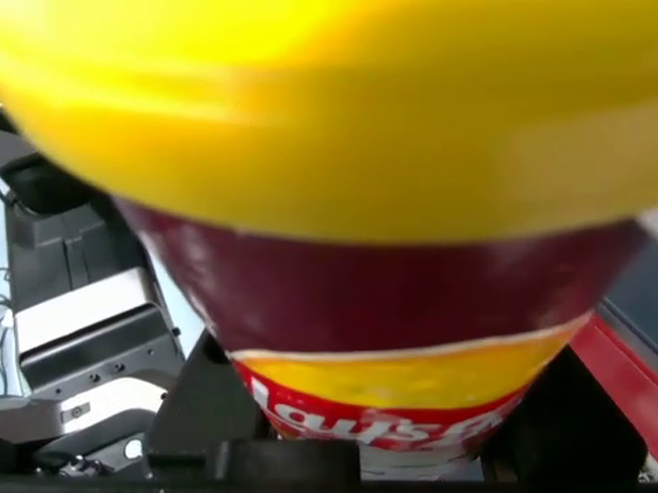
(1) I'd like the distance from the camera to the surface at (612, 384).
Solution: 0.26 metres
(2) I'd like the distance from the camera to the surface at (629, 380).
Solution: 0.25 metres
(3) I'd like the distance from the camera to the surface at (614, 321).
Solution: 0.26 metres
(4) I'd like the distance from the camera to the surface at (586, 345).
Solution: 0.27 metres
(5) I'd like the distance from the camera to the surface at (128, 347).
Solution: 0.46 metres
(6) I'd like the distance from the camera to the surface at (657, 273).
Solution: 0.27 metres
